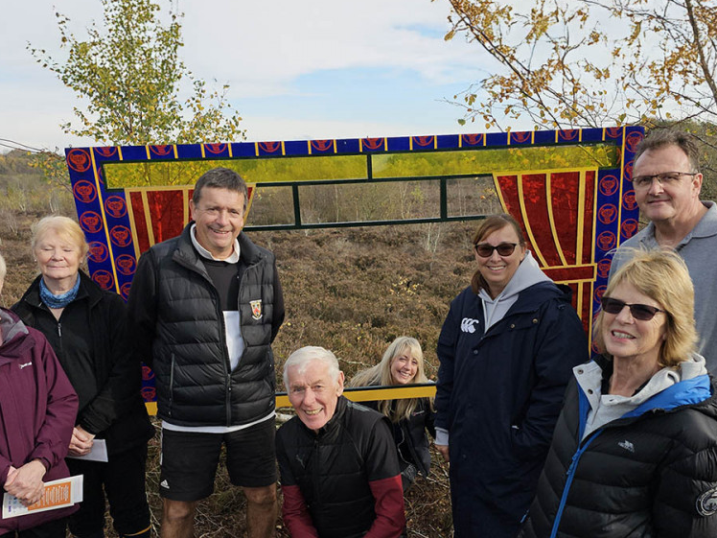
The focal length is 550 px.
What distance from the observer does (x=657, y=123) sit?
3.87 metres

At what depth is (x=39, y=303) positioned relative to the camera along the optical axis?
7.88 ft

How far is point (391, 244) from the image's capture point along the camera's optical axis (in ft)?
51.3

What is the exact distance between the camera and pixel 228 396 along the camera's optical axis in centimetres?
252

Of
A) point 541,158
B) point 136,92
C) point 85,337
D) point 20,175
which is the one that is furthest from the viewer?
point 20,175

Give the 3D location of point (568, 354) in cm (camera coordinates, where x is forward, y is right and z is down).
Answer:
(209, 81, 33)

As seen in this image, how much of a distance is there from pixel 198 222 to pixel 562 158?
2.23 metres

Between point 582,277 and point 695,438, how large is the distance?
2147 millimetres

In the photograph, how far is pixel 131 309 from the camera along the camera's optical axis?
256cm

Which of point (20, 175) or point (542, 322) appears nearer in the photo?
point (542, 322)

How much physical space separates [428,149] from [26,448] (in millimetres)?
2527

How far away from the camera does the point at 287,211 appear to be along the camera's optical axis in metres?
13.1

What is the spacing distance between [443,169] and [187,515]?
2362mm

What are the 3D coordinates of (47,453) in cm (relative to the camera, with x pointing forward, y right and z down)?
(218, -126, 74)

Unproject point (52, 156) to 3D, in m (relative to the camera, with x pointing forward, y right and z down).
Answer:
(6.43, -3.59, -1.31)

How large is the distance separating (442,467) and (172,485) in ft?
7.95

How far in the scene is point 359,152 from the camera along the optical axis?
3.29 metres

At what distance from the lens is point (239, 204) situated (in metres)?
2.50

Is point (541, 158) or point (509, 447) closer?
point (509, 447)

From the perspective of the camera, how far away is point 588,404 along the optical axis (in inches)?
67.4

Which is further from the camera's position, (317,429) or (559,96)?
(559,96)

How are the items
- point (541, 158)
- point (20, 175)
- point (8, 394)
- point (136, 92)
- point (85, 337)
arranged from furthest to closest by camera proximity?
point (20, 175)
point (136, 92)
point (541, 158)
point (85, 337)
point (8, 394)

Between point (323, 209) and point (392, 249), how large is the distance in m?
2.19
